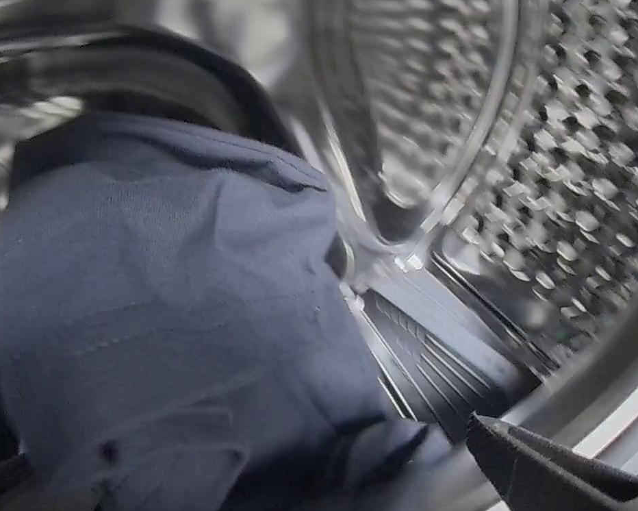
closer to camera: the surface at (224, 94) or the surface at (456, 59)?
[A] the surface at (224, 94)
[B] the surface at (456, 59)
A
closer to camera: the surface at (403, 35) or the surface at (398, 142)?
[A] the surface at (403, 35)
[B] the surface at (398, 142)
A
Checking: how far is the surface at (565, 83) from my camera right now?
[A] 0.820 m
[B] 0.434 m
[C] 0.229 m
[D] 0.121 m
C
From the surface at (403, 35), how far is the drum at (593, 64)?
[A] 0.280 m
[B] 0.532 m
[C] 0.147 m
C
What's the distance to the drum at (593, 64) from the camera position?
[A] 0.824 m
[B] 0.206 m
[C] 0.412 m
B
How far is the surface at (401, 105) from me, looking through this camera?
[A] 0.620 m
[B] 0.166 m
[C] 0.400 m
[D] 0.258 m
D
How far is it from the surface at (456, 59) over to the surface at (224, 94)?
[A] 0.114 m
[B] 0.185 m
B
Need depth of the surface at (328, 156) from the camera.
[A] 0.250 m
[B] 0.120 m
A
